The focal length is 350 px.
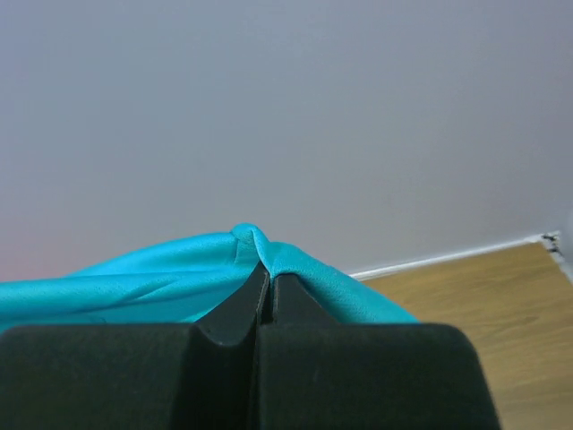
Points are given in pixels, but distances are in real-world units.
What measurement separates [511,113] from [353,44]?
22.9 centimetres

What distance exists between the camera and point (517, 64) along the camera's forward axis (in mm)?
389

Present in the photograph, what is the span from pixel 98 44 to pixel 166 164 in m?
0.156

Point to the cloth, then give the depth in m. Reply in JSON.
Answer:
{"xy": [161, 278], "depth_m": 0.144}

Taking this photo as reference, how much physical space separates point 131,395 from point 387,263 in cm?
66.0

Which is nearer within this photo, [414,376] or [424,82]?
[414,376]

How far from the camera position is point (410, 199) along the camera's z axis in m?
0.536

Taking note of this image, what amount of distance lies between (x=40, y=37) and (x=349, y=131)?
1.118 feet

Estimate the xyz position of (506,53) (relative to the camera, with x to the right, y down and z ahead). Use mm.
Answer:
(237, -178, 379)

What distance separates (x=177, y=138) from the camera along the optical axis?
17.04 inches

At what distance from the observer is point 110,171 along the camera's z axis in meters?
0.463

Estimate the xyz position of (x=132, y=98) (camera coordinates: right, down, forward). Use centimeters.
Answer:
(-17.5, -13.3, 39.1)

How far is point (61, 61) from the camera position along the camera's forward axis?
1.171ft

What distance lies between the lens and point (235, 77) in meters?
0.382

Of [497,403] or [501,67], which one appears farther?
[497,403]

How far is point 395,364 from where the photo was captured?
0.031 m

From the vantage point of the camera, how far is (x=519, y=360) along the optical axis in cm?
50.7

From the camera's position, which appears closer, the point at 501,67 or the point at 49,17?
the point at 49,17
